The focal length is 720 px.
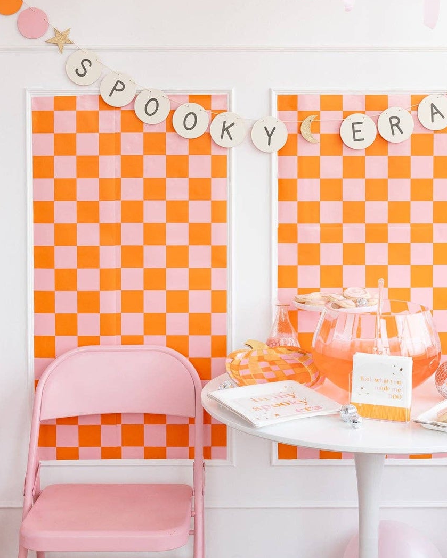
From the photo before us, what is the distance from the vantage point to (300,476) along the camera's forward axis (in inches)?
95.4

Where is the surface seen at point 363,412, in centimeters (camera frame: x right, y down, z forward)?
(34, 33, 174)

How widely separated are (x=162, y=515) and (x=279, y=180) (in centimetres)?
112

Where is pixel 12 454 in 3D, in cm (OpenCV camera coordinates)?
(-71, 59, 245)

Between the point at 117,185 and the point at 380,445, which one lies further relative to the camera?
the point at 117,185

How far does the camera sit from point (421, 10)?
92.7 inches

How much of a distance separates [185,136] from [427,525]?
1542 mm

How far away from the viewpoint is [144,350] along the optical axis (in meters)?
2.35

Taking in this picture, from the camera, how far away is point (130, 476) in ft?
7.97

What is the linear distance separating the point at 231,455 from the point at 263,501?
19 cm

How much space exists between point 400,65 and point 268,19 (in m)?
0.46

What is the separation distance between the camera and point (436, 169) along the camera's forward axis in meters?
2.38

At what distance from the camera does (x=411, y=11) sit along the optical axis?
236 centimetres

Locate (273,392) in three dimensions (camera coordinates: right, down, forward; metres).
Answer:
(0.13, 0.30, 1.91)

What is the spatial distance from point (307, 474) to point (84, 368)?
824 mm

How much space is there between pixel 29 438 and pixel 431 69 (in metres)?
1.81

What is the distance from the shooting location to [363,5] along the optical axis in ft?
7.74

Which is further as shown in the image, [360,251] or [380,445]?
[360,251]

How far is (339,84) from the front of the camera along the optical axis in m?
2.37

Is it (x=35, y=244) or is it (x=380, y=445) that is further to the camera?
(x=35, y=244)

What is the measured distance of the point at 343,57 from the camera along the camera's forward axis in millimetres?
2371
